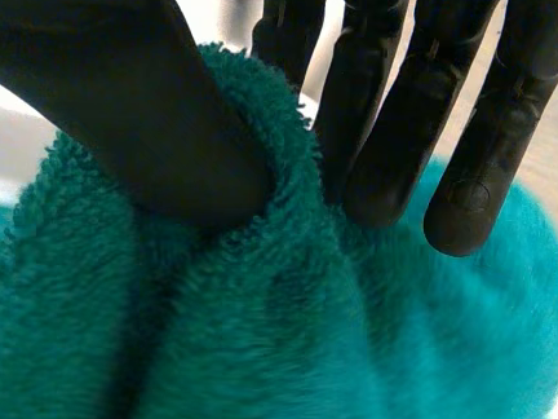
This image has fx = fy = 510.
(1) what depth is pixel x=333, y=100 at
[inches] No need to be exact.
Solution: 5 inches
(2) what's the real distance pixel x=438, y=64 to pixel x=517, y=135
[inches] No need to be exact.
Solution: 1 inch
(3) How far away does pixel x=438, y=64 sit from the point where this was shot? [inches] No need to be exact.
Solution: 5 inches
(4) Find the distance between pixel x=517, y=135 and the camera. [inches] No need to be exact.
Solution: 4 inches
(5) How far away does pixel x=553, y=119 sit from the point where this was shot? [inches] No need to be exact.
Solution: 24 inches
